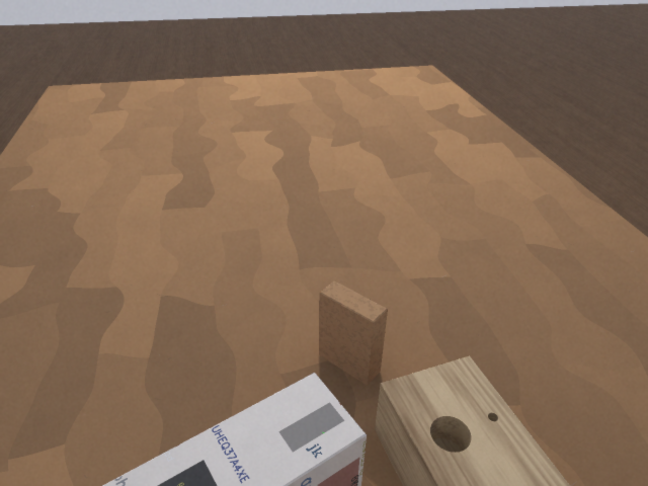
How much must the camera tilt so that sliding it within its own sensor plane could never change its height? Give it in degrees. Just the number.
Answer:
54
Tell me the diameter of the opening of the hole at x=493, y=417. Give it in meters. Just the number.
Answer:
0.006
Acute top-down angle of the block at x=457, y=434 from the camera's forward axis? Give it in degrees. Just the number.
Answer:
21
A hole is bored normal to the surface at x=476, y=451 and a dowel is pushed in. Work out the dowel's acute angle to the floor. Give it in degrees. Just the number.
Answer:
90
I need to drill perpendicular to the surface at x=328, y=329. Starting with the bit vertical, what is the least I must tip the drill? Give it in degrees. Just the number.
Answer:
90
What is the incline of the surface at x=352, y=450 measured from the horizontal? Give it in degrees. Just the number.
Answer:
89
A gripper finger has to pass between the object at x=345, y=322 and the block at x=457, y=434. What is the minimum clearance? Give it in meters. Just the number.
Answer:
0.037
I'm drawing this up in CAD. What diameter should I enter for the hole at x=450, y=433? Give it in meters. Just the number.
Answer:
0.024
